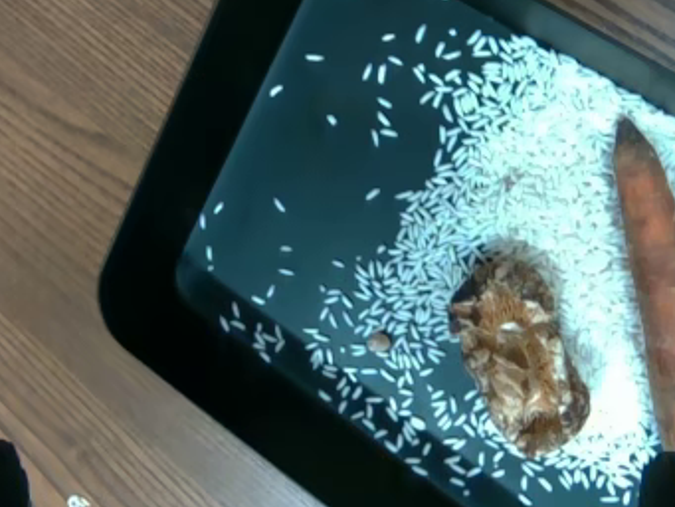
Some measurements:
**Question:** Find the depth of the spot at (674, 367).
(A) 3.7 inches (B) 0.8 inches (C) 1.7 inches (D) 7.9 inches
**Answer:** (D)

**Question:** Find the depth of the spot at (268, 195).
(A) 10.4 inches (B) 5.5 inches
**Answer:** (A)

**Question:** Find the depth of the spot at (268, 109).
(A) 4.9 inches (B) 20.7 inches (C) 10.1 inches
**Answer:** (C)

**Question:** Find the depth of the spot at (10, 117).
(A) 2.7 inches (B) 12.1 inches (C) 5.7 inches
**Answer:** (B)

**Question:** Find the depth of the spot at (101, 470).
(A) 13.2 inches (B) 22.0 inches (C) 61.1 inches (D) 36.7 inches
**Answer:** (A)

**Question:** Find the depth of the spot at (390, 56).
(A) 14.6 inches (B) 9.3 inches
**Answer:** (B)

